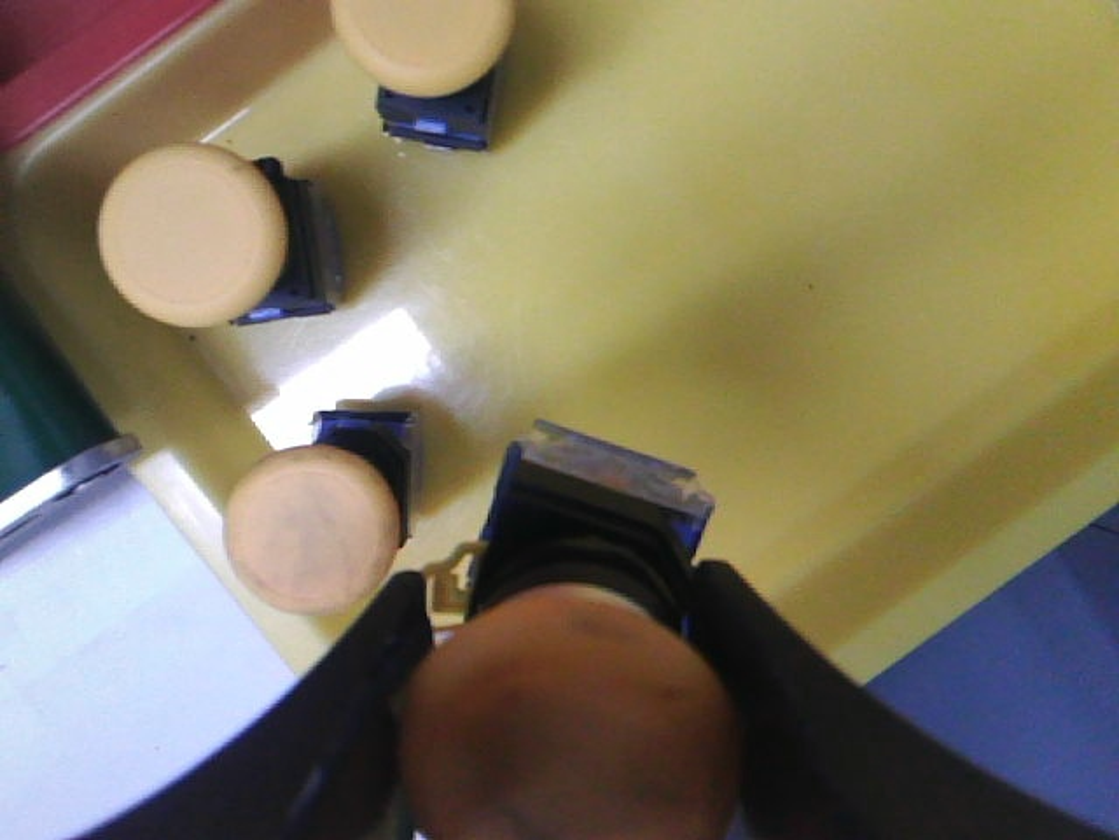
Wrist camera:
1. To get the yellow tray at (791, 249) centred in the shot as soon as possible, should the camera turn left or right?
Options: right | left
right
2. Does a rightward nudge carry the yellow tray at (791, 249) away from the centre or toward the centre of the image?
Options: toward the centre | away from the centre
away from the centre
